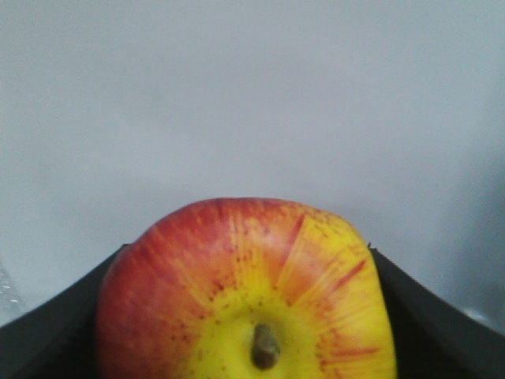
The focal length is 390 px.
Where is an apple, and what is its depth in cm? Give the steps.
Position in the image: (248, 287)
Opposite edges: (101, 288), (380, 288)
Size in the image = 380 - 101 = 279 px
Actual size ~ 6.1 cm
Distance from the camera = focal length * actual size / size in the image = 390 * 6.1 / 279 = 8.5 cm
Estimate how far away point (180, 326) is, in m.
0.075
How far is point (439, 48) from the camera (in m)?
0.186
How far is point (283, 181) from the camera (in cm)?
22.0
